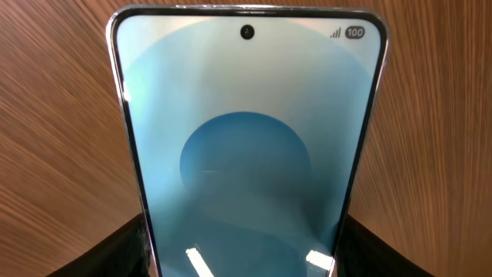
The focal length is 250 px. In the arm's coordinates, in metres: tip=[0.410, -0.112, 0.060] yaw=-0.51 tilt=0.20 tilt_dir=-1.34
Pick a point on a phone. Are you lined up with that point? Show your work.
Phone: pixel (247, 80)
Going straight down, the gripper lands at: (243, 227)
Gap right in the picture ≈ 0.001 m
Gap up in the picture ≈ 0.057 m
Picture right, in the arm's axes = (cos(yaw), sin(yaw)) = (cos(-0.51), sin(-0.51)) = (0.873, -0.488)
Picture up, in the arm's axes = (-sin(yaw), cos(yaw)) = (0.488, 0.873)
Move = gap right * picture right + gap up * picture up = 0.001 * (0.873, -0.488) + 0.057 * (0.488, 0.873) = (0.029, 0.049) m
Target = tip + move = (0.410, -0.112) + (0.029, 0.049) = (0.439, -0.063) m
Length of the move = sqrt(0.029^2 + 0.049^2) = 0.057 m
Lined up (within 0.02 m)? 0.057 >= 0.02, so no
